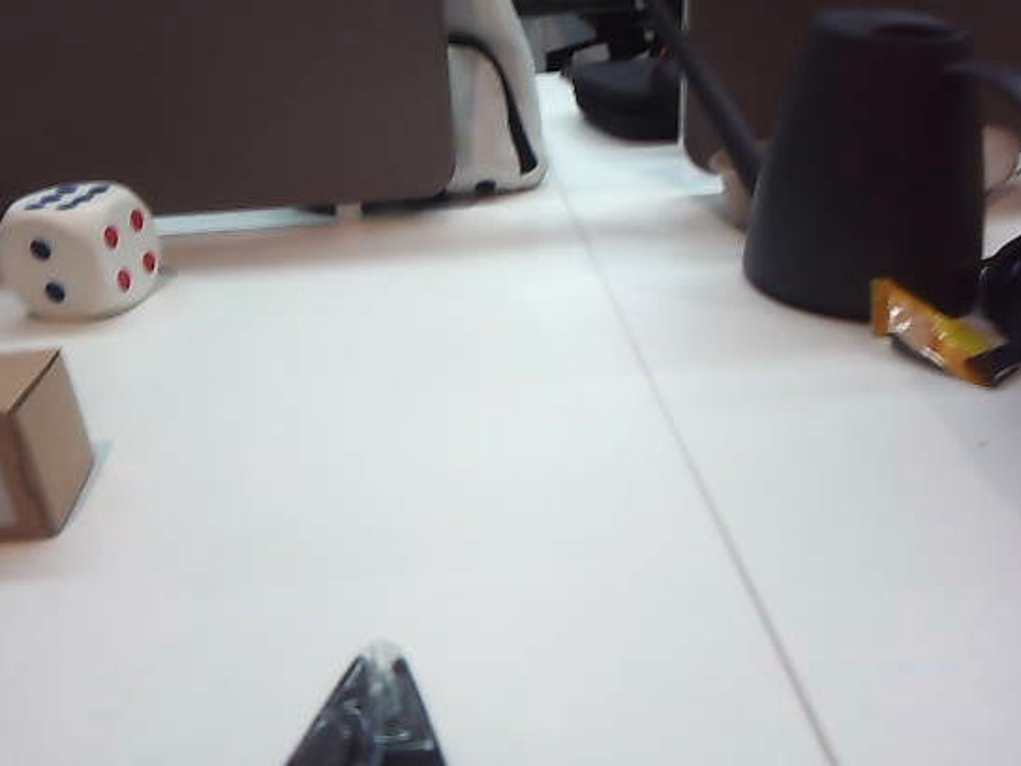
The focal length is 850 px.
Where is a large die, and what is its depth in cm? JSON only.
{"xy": [79, 246], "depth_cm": 58.6}
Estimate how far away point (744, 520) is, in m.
0.365
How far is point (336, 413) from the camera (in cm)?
47.0
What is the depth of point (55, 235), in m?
0.585
